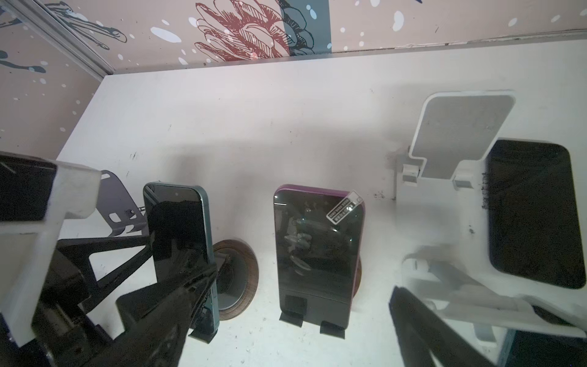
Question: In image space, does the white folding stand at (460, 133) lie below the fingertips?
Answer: No.

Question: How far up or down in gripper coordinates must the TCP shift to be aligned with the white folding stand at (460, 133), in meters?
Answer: Up by 0.039 meters.

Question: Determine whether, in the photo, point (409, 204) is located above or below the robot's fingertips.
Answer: Above.

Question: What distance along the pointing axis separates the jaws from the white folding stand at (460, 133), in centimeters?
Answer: Around 12.1 centimeters.

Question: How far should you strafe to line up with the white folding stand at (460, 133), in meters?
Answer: Right by 0.154 meters.

